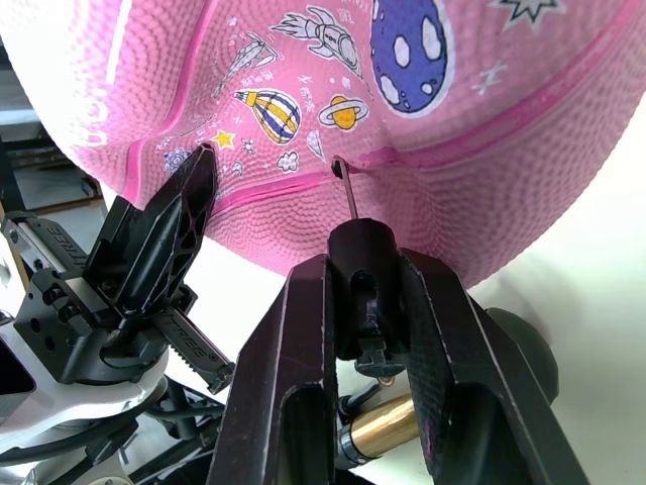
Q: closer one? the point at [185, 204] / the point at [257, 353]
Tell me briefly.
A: I'd say the point at [257, 353].
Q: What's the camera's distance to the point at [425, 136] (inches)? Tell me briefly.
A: Somewhere near 2.7 in.
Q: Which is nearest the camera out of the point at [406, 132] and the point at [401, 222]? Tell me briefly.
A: It looks like the point at [406, 132] is nearer.
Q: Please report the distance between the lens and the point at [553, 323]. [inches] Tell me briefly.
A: Roughly 7.2 in.
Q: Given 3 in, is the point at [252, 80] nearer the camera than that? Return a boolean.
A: False
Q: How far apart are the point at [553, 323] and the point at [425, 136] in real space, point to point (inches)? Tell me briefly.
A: Estimated: 6.1 in.
